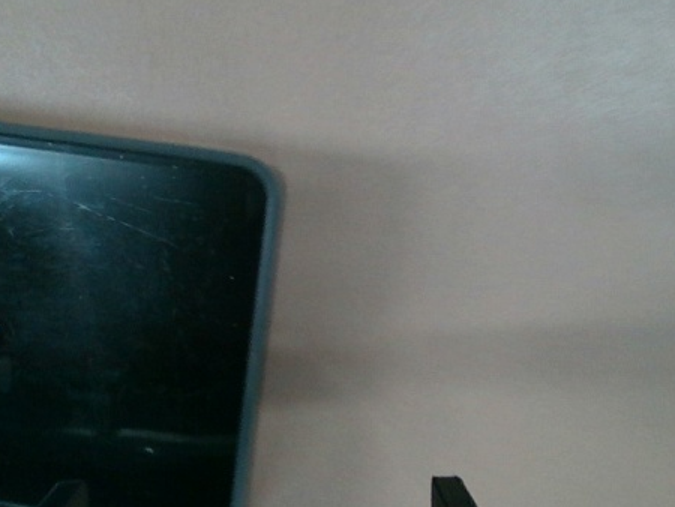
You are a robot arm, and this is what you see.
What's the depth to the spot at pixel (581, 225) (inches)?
11.2 in.
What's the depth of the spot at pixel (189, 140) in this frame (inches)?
11.1 in.
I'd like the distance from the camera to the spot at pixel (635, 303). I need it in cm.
29.1 cm.
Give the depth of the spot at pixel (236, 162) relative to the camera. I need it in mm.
271 mm.
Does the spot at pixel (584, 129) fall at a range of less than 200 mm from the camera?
No.
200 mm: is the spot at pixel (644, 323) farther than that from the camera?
Yes.
